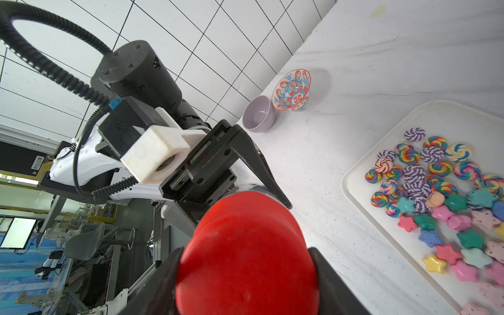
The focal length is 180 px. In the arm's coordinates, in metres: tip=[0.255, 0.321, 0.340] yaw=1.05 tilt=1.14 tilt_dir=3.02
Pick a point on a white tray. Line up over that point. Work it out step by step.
White tray: pixel (449, 119)
Where the gripper would land: (246, 257)
Offset right in the picture ≈ 0.182 m
Offset up in the picture ≈ 0.195 m
Picture right, in the arm's axes = (cos(yaw), sin(yaw)) = (cos(1.05), sin(1.05)) = (0.498, 0.867)
Picture up, in the arm's axes = (-sin(yaw), cos(yaw)) = (-0.867, 0.498)
Move = offset right × picture right + offset up × picture up = 0.182 × (0.498, 0.867) + 0.195 × (-0.867, 0.498) = (-0.078, 0.255) m
Target = tip + move = (0.255, 0.321) + (-0.078, 0.255) = (0.177, 0.576) m
Distance to move = √((-0.078)² + 0.255²) = 0.267 m
Lined up already (within 0.02 m)? 0.267 ≥ 0.02, so no
